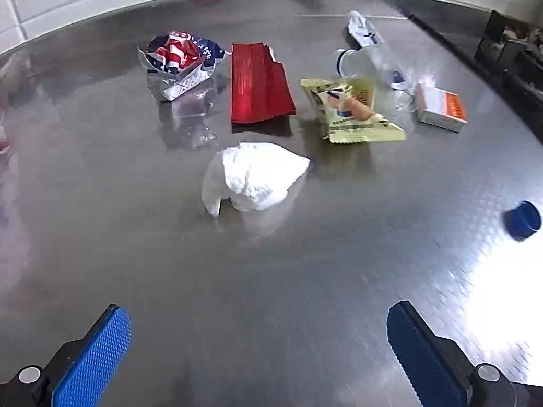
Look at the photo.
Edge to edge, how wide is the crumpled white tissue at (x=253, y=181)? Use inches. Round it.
I'd put it at 2 inches.
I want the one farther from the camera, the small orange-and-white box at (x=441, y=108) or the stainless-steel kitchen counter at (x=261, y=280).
the small orange-and-white box
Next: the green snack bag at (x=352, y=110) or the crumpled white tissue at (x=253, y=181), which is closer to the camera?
I'd say the crumpled white tissue.
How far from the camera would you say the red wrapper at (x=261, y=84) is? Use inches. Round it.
11 inches, roughly.
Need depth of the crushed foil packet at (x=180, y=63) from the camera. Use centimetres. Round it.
24 centimetres, roughly.
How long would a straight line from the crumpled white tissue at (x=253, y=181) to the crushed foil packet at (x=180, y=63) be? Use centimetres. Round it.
Straight line: 14 centimetres.
